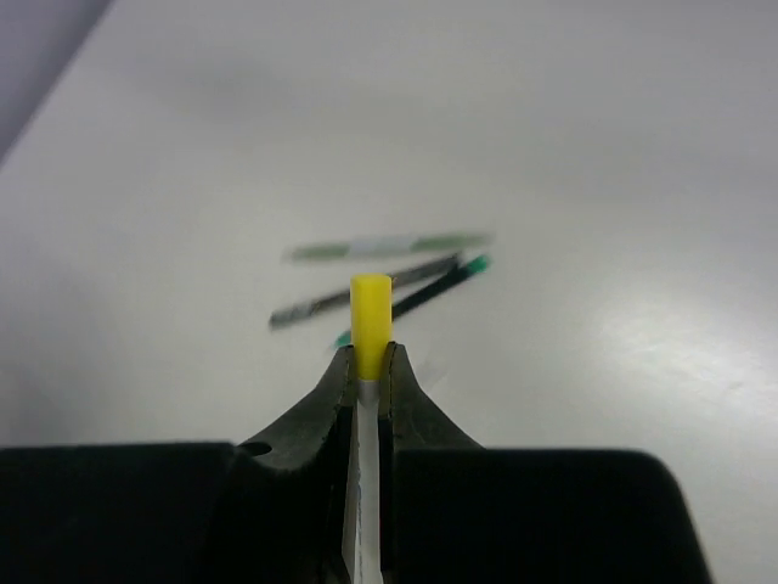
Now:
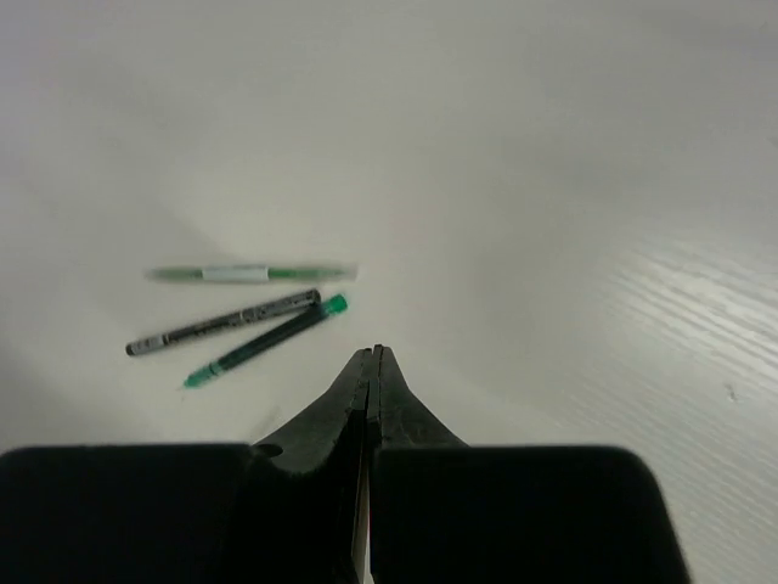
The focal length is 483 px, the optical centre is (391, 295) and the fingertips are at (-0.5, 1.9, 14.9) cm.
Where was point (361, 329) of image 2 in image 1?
[505, 281]
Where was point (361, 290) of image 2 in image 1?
[503, 249]
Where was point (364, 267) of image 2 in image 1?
[499, 233]
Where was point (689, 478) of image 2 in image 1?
out of view
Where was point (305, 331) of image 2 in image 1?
[451, 289]
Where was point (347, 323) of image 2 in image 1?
[491, 278]
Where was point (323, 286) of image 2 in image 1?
[465, 250]
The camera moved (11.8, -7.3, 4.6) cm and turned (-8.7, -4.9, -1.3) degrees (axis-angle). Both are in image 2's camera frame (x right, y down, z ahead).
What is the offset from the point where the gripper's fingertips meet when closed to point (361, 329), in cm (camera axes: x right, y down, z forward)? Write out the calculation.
Match in image 1: (505, 281)
Lens distortion: small
Without the rotation = (505, 281) rotated by (8.7, 4.9, 1.3) degrees = (553, 209)
Disparity in x = 553 - 361 = 192 px
Pixels from centre = 553 - 391 = 162 px
Depth = (focal length × move right - pixels from centre × move ahead) / disparity = (483 × 11.8 - 162 × 4.6) / 192 = (5699.4 - 745.2) / 192 = 4954.2 / 192 = 25.8 cm
Right of the camera = (x - centre x) × depth / focal length = (361 - 391) × 25.8 / 483 = -1.6 cm
Down from the camera = (y - centre y) × depth / focal length = (329 - 295) × 25.8 / 483 = 1.8 cm
Offset = (right, down, depth) - fingertips = (-1.6, 1.8, 25.8) - (-0.5, 1.9, 14.9) = (-1.1, -0.1, 10.9) cm
Between the fingers? no
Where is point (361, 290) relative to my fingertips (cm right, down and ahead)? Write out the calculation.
Match in image 1: (503, 249)
Lens distortion: small
Without the rotation = (503, 249) rotated by (8.7, 4.9, 1.3) degrees = (553, 174)
Disparity in x = 553 - 361 = 192 px
Pixels from centre = 553 - 391 = 162 px
Depth = (focal length × move right - pixels from centre × move ahead) / disparity = (483 × 11.8 - 162 × 4.6) / 192 = (5699.4 - 745.2) / 192 = 4954.2 / 192 = 25.8 cm
Right of the camera = (x - centre x) × depth / focal length = (361 - 391) × 25.8 / 483 = -1.6 cm
Down from the camera = (y - centre y) × depth / focal length = (290 - 295) × 25.8 / 483 = -0.3 cm
Offset = (right, down, depth) - fingertips = (-1.6, -0.3, 25.8) - (-0.5, 1.9, 14.9) = (-1.1, -2.2, 10.9) cm
Between the fingers? no
